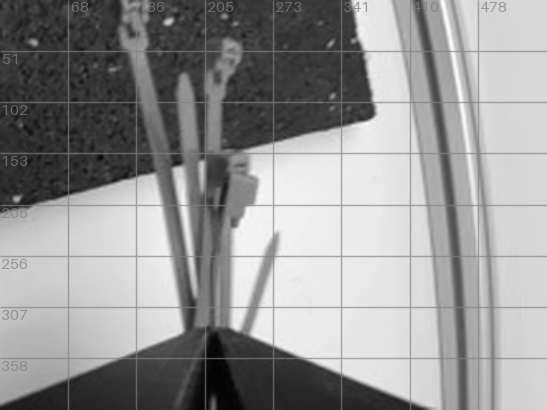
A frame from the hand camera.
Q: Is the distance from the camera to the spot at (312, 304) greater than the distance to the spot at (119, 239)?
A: Yes
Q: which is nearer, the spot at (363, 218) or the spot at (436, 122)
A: The spot at (363, 218)
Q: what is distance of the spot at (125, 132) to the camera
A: 20.6 centimeters
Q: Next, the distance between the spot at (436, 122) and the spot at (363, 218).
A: 10.7 centimeters
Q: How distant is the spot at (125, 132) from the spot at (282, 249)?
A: 11.4 centimeters
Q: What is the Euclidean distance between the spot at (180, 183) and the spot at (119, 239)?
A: 3.3 centimeters
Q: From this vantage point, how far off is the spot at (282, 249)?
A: 29.0 centimeters
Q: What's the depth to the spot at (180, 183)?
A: 22.7 centimeters
